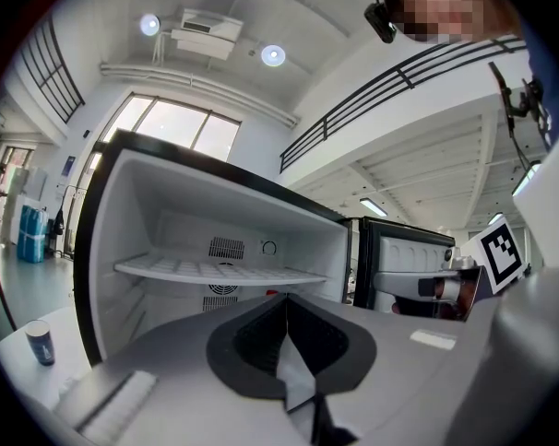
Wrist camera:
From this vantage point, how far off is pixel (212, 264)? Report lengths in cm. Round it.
About 30 centimetres.
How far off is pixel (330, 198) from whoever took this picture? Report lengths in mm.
About 3309 millimetres.
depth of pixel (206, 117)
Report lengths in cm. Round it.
About 306 centimetres.
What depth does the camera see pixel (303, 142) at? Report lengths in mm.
About 2790 millimetres.
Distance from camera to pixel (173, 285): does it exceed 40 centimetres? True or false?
False.
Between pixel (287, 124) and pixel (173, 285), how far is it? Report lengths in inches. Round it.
About 184 inches.
